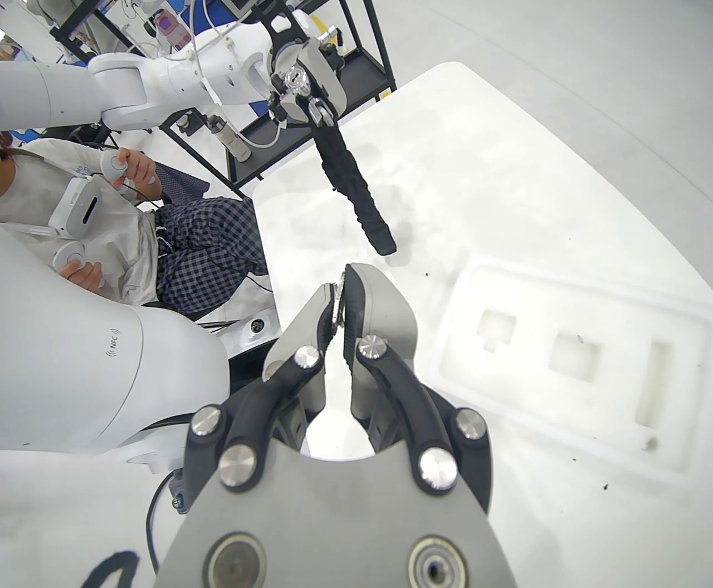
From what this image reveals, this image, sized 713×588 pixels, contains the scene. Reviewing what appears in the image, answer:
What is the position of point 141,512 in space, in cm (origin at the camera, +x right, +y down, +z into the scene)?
(-105.2, 117.9, 126.5)

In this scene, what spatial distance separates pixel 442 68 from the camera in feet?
2.014

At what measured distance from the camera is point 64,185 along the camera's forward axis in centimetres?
63.5

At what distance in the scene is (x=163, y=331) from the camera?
412 mm

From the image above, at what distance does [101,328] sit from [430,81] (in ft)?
2.639

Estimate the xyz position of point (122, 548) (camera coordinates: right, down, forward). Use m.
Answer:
(-1.150, 1.371, 1.218)

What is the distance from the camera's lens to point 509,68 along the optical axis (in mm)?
1295

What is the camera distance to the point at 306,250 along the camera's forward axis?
0.575 meters

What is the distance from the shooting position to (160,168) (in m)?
1.526

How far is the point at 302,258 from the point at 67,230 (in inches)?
23.12

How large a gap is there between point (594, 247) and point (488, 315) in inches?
6.88

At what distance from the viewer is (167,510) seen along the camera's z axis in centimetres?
120.2

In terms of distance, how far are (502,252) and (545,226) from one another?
74mm

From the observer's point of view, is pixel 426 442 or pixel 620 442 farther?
pixel 620 442

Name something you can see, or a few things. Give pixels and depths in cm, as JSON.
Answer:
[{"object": "white foam tray", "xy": [563, 282], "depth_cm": 33.5}]

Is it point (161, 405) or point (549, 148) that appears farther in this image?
point (549, 148)

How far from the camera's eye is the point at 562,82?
113.7cm

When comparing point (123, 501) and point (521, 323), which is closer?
point (521, 323)
